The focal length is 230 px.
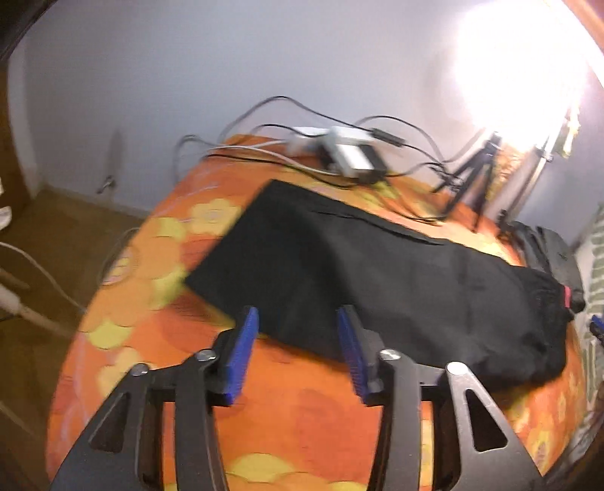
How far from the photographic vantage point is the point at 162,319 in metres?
0.171

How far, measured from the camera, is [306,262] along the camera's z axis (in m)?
0.229

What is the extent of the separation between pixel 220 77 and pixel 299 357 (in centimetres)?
50.3

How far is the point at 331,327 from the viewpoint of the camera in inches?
7.58

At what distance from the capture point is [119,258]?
199 millimetres

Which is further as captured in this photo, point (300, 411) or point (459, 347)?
point (459, 347)

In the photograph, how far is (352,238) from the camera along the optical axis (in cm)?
26.8

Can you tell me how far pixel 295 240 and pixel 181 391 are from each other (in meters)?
0.203

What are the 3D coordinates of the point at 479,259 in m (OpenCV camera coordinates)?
(0.307, 0.014, 0.304)

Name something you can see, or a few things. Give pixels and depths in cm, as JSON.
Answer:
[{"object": "orange bed", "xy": [295, 422], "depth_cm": 13.7}, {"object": "white box", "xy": [348, 152], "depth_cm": 35.1}]

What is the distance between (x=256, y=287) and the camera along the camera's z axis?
206 millimetres

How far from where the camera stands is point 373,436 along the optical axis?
133 mm

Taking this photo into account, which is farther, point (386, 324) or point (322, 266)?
point (322, 266)

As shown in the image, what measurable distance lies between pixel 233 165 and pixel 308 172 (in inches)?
4.82

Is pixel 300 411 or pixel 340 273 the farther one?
pixel 340 273

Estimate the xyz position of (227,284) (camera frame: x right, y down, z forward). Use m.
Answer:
(-0.063, 0.030, 0.203)

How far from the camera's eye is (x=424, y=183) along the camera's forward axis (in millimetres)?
455

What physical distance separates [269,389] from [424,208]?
381 millimetres
